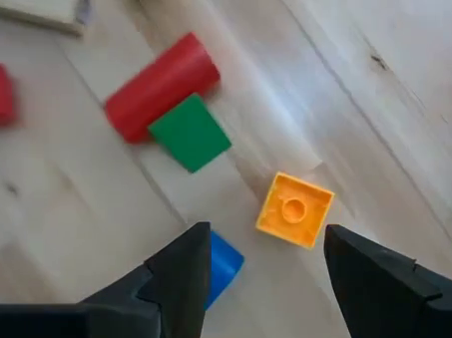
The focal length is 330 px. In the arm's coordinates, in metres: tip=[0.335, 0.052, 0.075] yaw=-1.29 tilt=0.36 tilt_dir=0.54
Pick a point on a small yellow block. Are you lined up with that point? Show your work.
Small yellow block: at (298, 200)
Where the gripper would land: (274, 215)
Offset right in the picture ≈ 0.012 m
Offset up in the picture ≈ 0.007 m
Picture right, in the arm's axes = (cos(yaw), sin(yaw)) = (cos(-1.29), sin(-1.29)) = (0.277, -0.961)
Picture up, in the arm's axes = (-sin(yaw), cos(yaw)) = (0.961, 0.277)
Move = offset right * picture right + offset up * picture up = 0.012 * (0.277, -0.961) + 0.007 * (0.961, 0.277) = (0.010, -0.010) m
Goal = tip + move = (0.335, 0.052) + (0.010, -0.010) = (0.345, 0.042) m
Distance to move = sqrt(0.010^2 + (-0.010)^2) = 0.014 m
Lined up (within 0.02 m)? 0.014 < 0.02, so yes
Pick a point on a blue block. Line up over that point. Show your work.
Blue block: at (227, 259)
Where the gripper would land: (274, 215)
Offset right in the picture ≈ -0.025 m
Offset up in the picture ≈ -0.025 m
Picture right, in the arm's axes = (cos(yaw), sin(yaw)) = (cos(-1.29), sin(-1.29)) = (0.277, -0.961)
Picture up, in the arm's axes = (-sin(yaw), cos(yaw)) = (0.961, 0.277)
Move = offset right * picture right + offset up * picture up = -0.025 * (0.277, -0.961) + (-0.025) * (0.961, 0.277) = (-0.031, 0.017) m
Goal = tip + move = (0.335, 0.052) + (-0.031, 0.017) = (0.304, 0.069) m
Distance to move = sqrt((-0.031)^2 + 0.017^2) = 0.035 m
Lined up before the move (within 0.02 m)? 0.035 >= 0.02, so no
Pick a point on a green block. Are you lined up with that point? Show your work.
Green block: at (188, 131)
Where the gripper would land: (274, 215)
Offset right in the picture ≈ -0.045 m
Offset up in the picture ≈ 0.044 m
Picture right, in the arm's axes = (cos(yaw), sin(yaw)) = (cos(-1.29), sin(-1.29)) = (0.277, -0.961)
Picture up, in the arm's axes = (-sin(yaw), cos(yaw)) = (0.961, 0.277)
Move = offset right * picture right + offset up * picture up = -0.045 * (0.277, -0.961) + 0.044 * (0.961, 0.277) = (0.030, 0.055) m
Goal = tip + move = (0.335, 0.052) + (0.030, 0.055) = (0.365, 0.107) m
Distance to move = sqrt(0.030^2 + 0.055^2) = 0.063 m
Lined up (within 0.02 m)? 0.063 >= 0.02, so no
